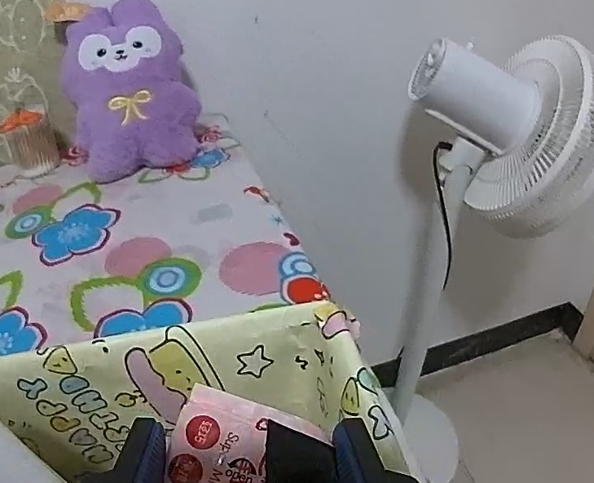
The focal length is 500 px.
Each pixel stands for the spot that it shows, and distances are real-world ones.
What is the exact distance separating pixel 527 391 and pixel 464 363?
0.593 feet

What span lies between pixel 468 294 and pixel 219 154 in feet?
2.33

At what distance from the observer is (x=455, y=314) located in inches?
41.67

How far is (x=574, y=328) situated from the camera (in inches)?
47.62

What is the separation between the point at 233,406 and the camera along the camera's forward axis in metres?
0.12

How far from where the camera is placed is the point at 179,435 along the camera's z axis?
113mm

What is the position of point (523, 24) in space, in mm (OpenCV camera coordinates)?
(378, -366, 719)

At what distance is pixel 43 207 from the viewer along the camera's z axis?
1.513ft

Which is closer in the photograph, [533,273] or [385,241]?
[385,241]

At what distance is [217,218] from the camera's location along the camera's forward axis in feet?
1.38

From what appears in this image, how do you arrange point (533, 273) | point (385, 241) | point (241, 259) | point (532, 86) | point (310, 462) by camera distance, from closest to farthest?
1. point (310, 462)
2. point (241, 259)
3. point (532, 86)
4. point (385, 241)
5. point (533, 273)

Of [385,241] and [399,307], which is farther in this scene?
[399,307]

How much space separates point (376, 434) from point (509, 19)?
2.559 feet

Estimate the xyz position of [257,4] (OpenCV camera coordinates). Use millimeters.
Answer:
(-43, -306, 594)

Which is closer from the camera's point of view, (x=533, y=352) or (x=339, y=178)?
(x=339, y=178)

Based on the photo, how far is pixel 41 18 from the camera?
0.51m

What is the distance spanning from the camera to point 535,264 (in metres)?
1.06

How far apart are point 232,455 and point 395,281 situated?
0.84m

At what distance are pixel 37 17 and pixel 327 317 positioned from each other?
549mm

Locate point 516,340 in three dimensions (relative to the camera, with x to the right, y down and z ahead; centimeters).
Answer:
(58.5, 24.4, 122.3)

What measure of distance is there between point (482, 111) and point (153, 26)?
15.45 inches

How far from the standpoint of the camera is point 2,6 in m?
0.48

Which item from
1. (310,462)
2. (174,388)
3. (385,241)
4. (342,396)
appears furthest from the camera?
(385,241)
